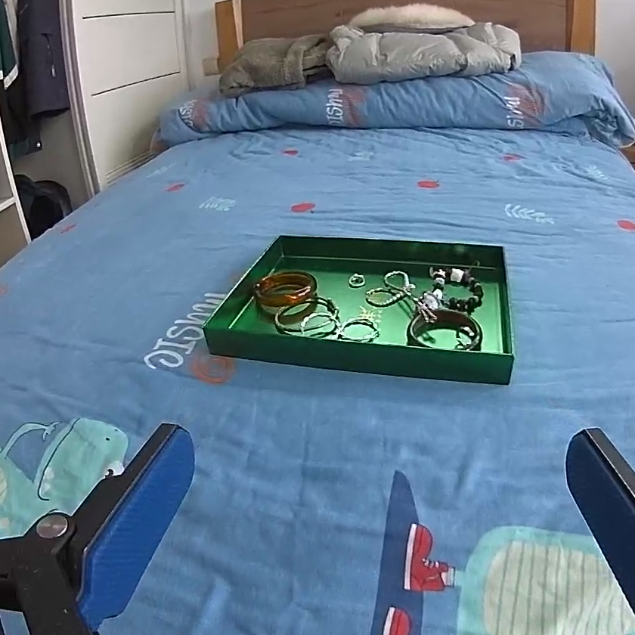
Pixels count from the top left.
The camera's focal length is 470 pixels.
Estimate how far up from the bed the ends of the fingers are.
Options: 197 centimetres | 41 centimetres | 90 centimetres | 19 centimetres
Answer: 19 centimetres
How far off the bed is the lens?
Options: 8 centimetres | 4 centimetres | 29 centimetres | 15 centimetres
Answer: 29 centimetres
